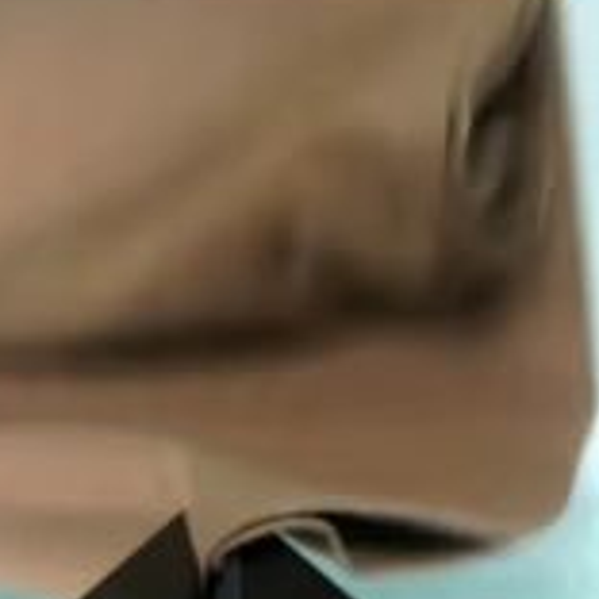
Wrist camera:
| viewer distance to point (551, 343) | 23.7 centimeters |
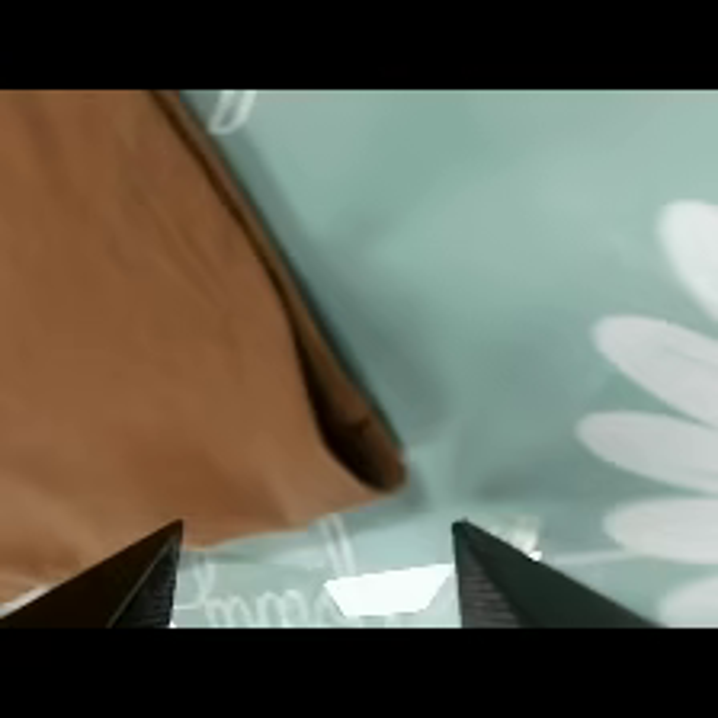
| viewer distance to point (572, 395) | 14.9 centimeters |
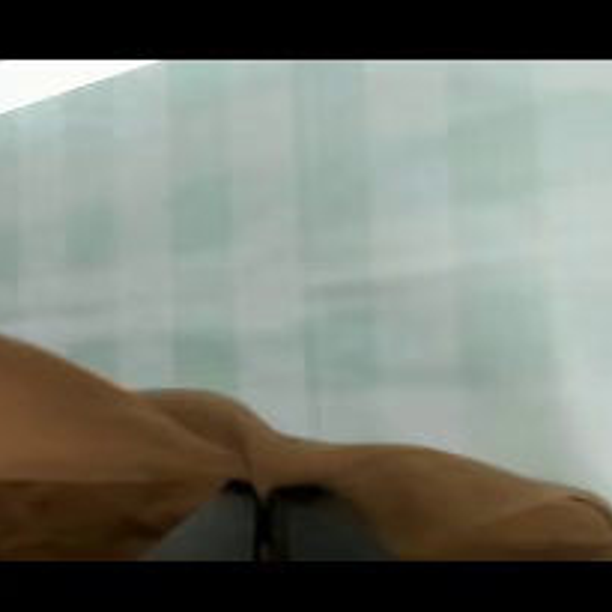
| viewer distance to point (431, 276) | 33.0 centimeters |
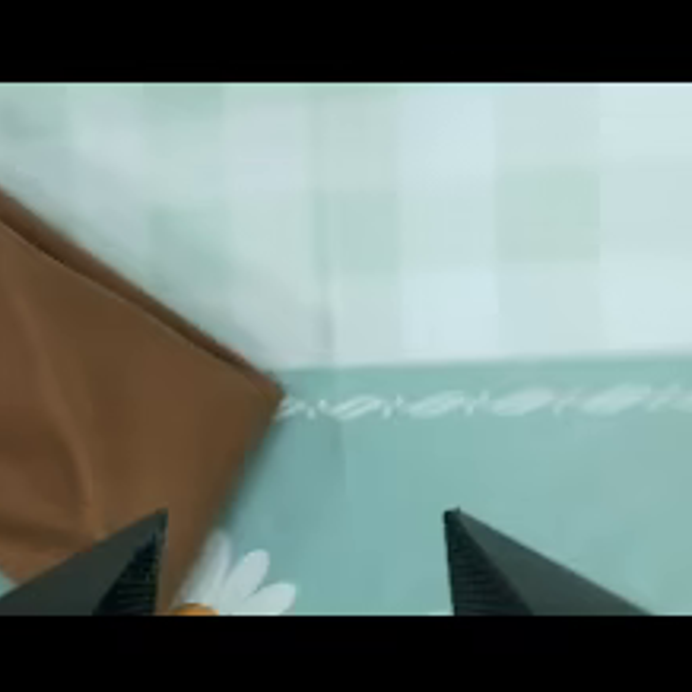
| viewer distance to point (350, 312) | 32.3 centimeters |
